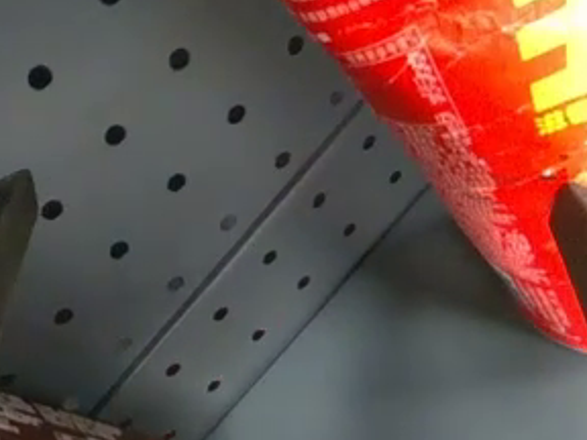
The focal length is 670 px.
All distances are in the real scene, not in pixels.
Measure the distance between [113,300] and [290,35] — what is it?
8.7 cm

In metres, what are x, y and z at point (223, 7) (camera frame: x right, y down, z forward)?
(-0.017, -0.051, 0.163)

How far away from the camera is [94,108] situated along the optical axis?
15.6cm

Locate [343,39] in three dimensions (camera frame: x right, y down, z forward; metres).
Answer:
(0.008, -0.029, 0.113)

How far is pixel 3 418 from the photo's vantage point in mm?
159

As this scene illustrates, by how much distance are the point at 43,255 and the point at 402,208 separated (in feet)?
0.416

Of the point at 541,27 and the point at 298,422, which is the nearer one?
the point at 541,27

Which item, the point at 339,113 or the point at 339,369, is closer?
the point at 339,113

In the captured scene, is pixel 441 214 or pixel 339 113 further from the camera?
pixel 441 214

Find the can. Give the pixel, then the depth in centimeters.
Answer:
(567, 47), 10.6 centimeters

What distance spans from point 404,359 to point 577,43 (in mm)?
141

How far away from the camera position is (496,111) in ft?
0.382

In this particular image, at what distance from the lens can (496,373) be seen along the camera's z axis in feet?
0.693

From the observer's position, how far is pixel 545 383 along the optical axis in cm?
20.4

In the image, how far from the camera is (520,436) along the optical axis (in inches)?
7.87

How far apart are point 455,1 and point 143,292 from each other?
12.5 centimetres

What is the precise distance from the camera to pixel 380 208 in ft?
0.772

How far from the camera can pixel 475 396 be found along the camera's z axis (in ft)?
0.692
